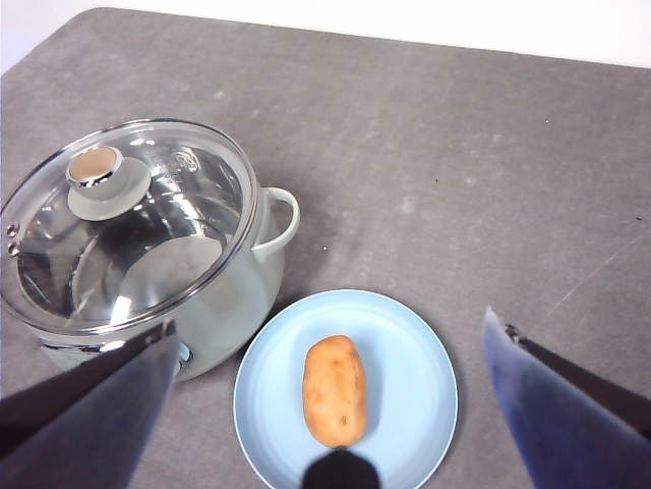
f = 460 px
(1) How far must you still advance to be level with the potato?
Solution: 0.203 m
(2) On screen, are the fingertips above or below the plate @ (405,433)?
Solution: above
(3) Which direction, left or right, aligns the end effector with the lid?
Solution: left
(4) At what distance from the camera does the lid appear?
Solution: 0.504 m
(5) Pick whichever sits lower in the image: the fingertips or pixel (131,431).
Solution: pixel (131,431)
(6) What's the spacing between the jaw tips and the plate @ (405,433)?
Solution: 0.063 m
